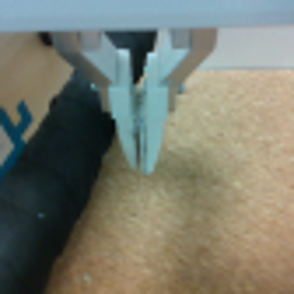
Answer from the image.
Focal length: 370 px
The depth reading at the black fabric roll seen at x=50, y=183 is 10.2 in.
